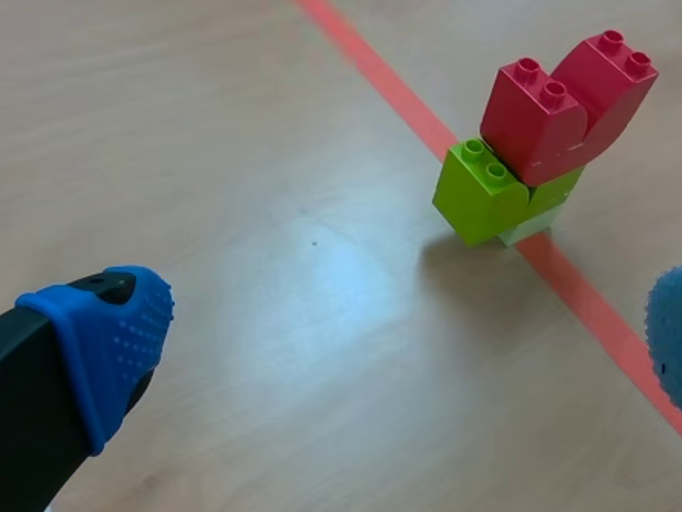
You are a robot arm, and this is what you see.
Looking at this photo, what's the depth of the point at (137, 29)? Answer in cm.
36.6 cm

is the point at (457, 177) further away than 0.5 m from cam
No

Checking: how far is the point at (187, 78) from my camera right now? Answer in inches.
13.6 in

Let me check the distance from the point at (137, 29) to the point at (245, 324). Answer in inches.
8.2 in

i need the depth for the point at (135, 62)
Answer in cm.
35.0 cm

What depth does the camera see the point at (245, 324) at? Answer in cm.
26.6 cm

